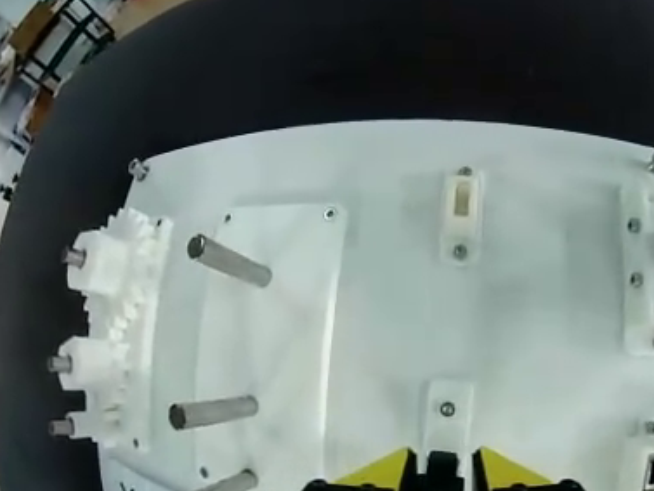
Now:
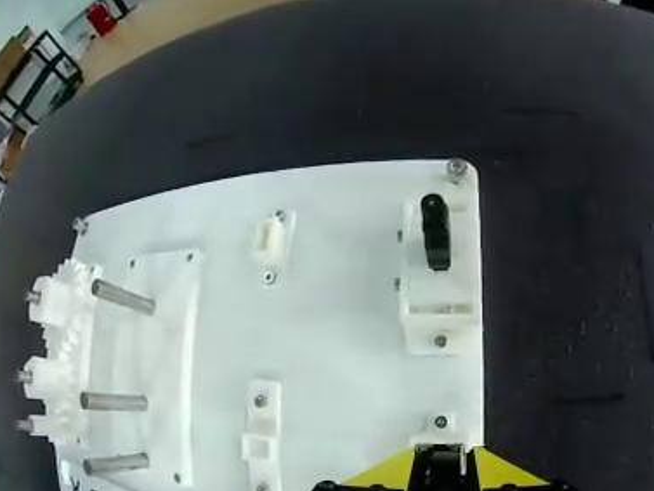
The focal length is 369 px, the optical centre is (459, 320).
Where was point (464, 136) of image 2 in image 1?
[644, 122]
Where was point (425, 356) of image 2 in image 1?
[642, 358]
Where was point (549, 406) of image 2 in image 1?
out of view
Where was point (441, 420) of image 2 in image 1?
[653, 426]
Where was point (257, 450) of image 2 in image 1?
hidden
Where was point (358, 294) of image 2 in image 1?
[571, 282]
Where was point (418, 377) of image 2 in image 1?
[633, 379]
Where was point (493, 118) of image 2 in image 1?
out of view
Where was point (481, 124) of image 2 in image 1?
out of view
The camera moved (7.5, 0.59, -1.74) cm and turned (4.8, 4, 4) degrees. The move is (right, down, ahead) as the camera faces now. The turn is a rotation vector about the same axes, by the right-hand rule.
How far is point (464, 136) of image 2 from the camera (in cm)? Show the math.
In image 1: (644, 122)
Lens distortion: too large to triangulate
Depth ≈ 18.1 cm
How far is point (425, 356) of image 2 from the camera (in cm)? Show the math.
In image 1: (642, 358)
Lens distortion: too large to triangulate
Depth ≈ 14.8 cm
